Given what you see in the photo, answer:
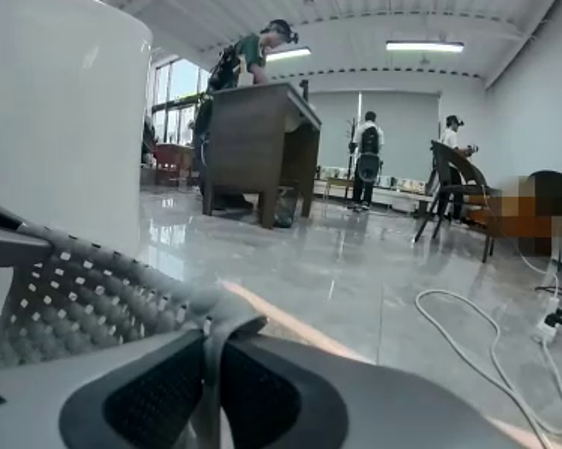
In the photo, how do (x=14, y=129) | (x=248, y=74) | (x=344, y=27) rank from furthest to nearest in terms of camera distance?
(x=344, y=27)
(x=248, y=74)
(x=14, y=129)

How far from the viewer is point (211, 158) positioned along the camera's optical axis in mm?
1243

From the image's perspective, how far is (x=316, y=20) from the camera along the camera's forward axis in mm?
2966

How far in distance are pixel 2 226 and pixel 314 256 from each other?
85.2 cm

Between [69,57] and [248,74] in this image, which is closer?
[69,57]

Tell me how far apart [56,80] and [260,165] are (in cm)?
98.3

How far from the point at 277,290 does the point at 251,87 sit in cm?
106.2

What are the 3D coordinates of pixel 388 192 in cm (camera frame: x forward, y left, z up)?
(489.2, -230.3, 64.3)

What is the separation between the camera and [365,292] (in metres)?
0.606

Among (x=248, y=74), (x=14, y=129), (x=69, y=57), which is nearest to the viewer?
(x=14, y=129)

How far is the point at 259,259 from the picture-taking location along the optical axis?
0.720 meters

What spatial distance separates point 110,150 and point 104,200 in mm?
97

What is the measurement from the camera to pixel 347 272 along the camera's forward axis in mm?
735

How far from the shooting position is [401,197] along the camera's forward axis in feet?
15.669

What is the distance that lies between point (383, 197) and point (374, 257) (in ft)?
14.508

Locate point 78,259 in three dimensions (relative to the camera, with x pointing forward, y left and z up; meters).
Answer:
(0.157, 0.189, -0.037)

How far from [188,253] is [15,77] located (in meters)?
0.605

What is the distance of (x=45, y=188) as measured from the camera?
22.1 centimetres

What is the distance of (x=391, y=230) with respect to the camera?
1846 mm

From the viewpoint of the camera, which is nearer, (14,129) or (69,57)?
(14,129)

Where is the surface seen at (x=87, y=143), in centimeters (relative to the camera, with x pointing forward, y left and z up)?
(27.6, 31.9, 14.3)

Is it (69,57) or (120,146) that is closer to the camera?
(69,57)

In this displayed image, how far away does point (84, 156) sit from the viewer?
0.276 m
